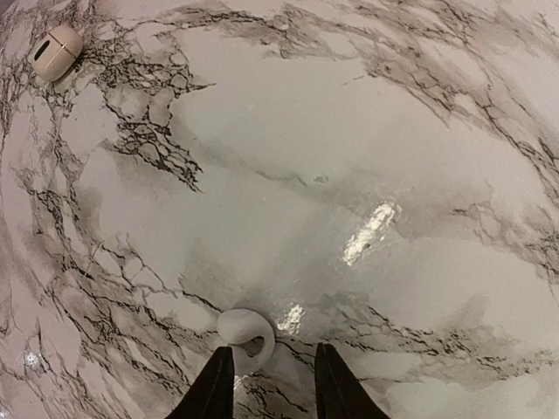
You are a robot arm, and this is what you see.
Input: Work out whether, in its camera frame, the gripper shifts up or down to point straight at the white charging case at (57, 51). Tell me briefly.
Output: Camera frame says up.
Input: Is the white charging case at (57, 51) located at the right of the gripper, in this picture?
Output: No
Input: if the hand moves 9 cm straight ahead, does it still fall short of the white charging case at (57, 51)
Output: Yes
